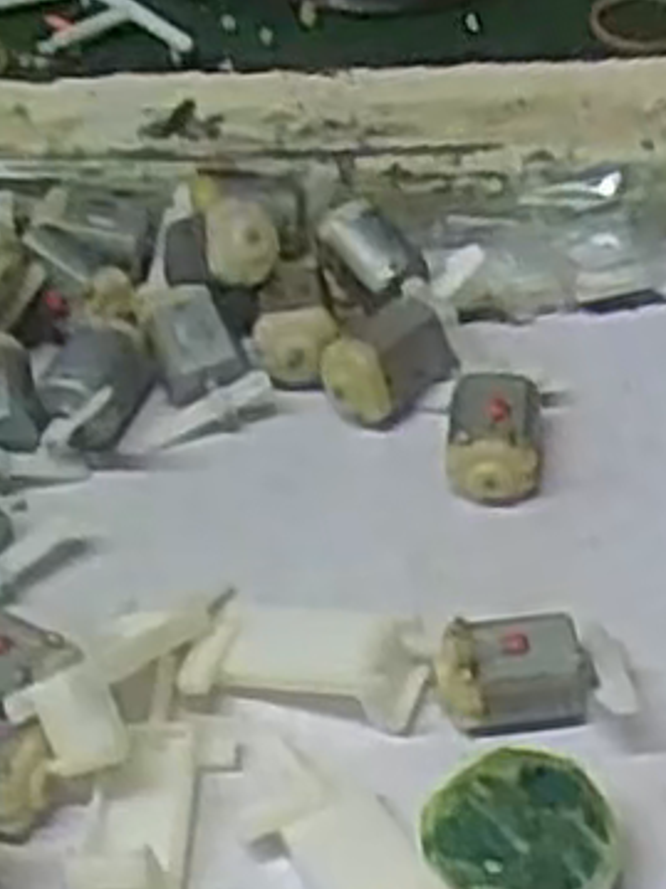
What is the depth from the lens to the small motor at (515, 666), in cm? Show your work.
Edges: (433, 672), (595, 673)
Physical size across the line of sight: about 3.1 cm
Size in pixels = sqrt((595 - 433)^2 + (673 - 672)^2) = 162 px
Focal length: about 1760 px
Distance from the camera = focal length * physical size / size in pixels = 1760 * 3.1 / 162 = 33.7 cm
